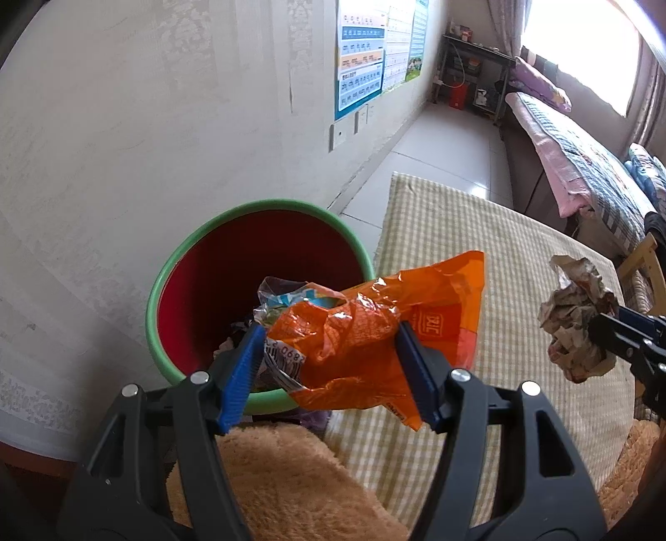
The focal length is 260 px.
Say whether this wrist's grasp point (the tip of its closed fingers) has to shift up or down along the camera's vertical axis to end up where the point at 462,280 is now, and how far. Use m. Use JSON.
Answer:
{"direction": "up", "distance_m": 0.026}

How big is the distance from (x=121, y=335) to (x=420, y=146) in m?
1.59

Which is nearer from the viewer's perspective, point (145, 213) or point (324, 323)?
point (324, 323)

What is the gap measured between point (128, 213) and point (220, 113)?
0.20m

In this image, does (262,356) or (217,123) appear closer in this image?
(262,356)

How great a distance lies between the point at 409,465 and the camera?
162 mm

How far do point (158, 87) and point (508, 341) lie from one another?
1.695 feet

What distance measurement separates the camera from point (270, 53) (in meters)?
0.33

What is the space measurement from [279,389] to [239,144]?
15.56 inches

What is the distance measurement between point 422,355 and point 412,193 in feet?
1.07

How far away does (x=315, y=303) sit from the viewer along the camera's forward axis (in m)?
0.12

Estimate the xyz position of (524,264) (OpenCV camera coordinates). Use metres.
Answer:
(0.278, 0.004, 0.293)

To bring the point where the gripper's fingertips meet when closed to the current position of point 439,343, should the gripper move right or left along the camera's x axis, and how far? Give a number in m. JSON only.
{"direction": "right", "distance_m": 0.055}

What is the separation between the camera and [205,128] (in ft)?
1.03

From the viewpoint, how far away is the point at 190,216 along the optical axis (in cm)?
36.8

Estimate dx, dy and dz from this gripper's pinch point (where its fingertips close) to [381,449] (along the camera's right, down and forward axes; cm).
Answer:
(4.3, 12.4, 4.1)

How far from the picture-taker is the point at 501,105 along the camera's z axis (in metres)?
1.67

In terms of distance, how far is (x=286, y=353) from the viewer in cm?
9.7

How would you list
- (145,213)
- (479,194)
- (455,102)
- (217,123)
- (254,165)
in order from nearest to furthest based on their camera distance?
(145,213)
(217,123)
(254,165)
(479,194)
(455,102)

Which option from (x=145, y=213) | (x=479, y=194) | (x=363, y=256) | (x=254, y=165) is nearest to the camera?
(x=363, y=256)

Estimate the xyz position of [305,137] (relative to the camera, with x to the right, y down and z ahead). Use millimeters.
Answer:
(-62, -302, 567)

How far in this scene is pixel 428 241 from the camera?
12.35 inches

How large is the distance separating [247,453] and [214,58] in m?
0.45

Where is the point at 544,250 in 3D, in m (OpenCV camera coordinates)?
(0.349, -0.018, 0.311)

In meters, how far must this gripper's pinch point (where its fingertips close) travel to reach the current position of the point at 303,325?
0.03

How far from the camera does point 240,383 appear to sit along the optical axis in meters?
0.08

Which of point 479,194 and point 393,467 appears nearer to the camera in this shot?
point 393,467
